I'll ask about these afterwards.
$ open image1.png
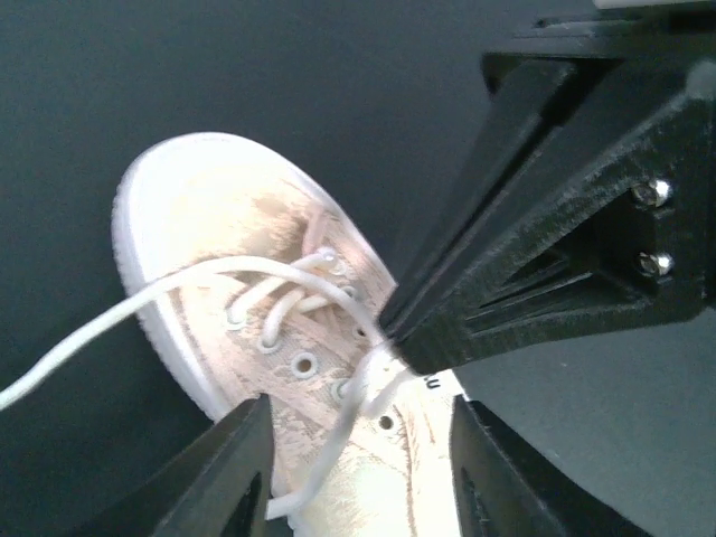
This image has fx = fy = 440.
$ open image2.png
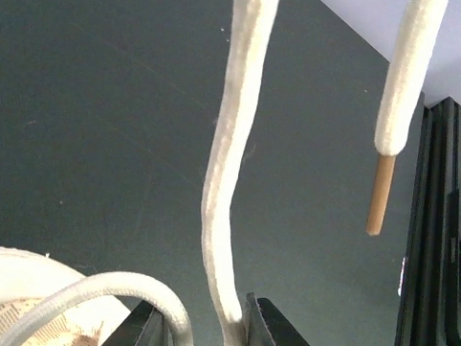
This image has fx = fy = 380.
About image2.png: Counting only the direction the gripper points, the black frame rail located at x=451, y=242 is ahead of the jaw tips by 25 centimeters.
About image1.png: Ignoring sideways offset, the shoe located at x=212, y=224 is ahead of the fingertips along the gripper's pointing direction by 9 centimeters.
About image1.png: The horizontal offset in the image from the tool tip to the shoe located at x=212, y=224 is 6 centimeters left.
